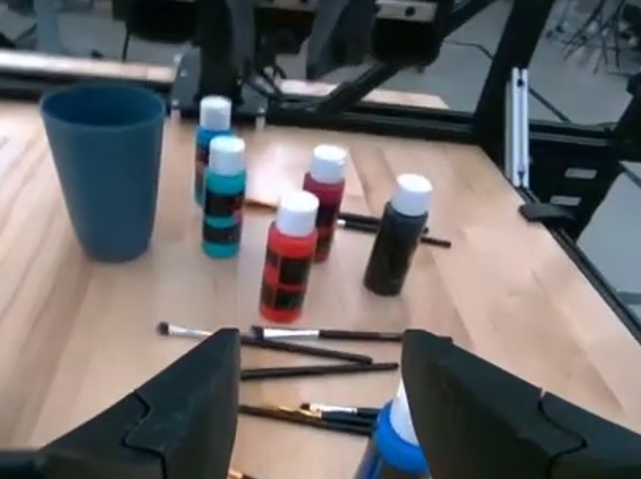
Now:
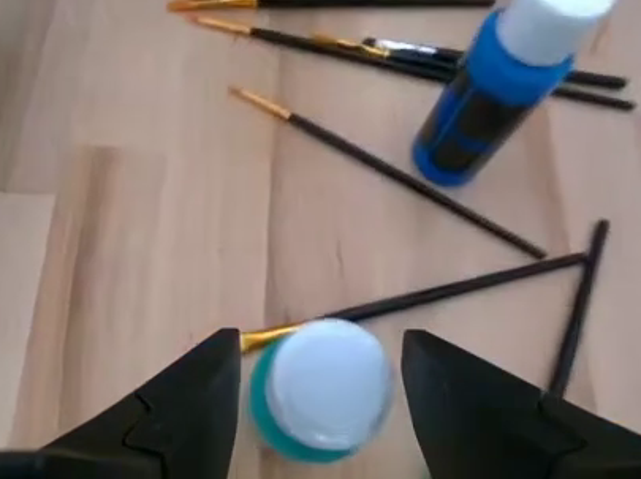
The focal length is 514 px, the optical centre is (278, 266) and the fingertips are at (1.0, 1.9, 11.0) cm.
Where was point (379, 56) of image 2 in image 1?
[314, 417]
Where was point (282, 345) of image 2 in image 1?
out of view
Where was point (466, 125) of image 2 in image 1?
out of view
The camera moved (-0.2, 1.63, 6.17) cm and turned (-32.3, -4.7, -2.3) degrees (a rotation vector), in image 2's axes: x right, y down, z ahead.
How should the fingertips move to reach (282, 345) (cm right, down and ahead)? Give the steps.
Match in image 1: out of view, so can't triangulate
Estimated depth ~ 11.7 cm
Right of the camera = (x - centre x) * depth / focal length = (282 - 278) * 11.7 / 514 = 0.1 cm
Down from the camera = (y - centre y) * depth / focal length = (345 - 266) * 11.7 / 514 = 1.8 cm
Offset = (right, down, depth) - fingertips = (0.1, 1.8, 11.7) - (1.0, 1.9, 11.0) = (-0.9, -0.1, 0.7) cm
If I closed now, would that point be between the fingertips? maybe
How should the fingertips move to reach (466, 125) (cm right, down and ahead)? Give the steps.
Match in image 1: out of view, so can't triangulate
Estimated depth ~ 19.5 cm
Right of the camera = (x - centre x) * depth / focal length = (466 - 278) * 19.5 / 514 = 7.1 cm
Down from the camera = (y - centre y) * depth / focal length = (125 - 266) * 19.5 / 514 = -5.3 cm
Offset = (right, down, depth) - fingertips = (7.1, -5.3, 19.5) - (1.0, 1.9, 11.0) = (6.1, -7.2, 8.5) cm
If I closed now, would that point be between the fingertips? no
